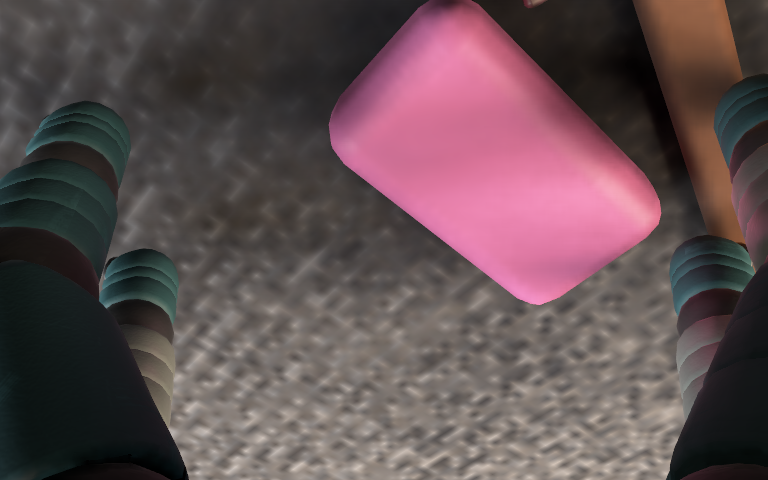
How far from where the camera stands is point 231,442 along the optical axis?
20.8cm

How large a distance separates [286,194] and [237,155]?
0.015 meters

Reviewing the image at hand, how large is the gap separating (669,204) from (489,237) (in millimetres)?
53

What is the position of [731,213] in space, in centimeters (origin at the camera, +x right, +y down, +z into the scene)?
(8.1, -0.6, 13.6)

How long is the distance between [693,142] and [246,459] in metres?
0.178

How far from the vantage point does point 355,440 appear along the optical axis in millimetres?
205

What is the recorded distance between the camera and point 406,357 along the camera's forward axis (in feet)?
0.589

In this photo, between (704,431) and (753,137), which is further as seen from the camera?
(753,137)

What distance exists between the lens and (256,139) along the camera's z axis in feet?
0.451

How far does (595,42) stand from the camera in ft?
0.400

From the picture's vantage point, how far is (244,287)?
6.49 inches

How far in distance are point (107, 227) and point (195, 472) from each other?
0.159 meters

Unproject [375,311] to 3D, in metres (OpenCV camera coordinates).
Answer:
(-0.002, 0.021, 0.169)

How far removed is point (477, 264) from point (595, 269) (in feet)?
0.086

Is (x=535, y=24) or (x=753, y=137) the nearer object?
(x=753, y=137)

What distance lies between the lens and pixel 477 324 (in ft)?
0.559

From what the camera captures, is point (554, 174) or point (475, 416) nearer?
point (554, 174)

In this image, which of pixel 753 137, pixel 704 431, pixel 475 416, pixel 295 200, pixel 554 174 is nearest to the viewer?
pixel 704 431

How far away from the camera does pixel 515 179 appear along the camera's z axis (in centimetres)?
11.6

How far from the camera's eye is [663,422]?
0.194 m

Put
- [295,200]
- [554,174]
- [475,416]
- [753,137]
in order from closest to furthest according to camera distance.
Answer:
[753,137] → [554,174] → [295,200] → [475,416]

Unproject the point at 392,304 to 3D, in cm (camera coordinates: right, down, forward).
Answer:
(0.2, 1.8, 16.7)

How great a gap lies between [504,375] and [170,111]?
0.404 ft
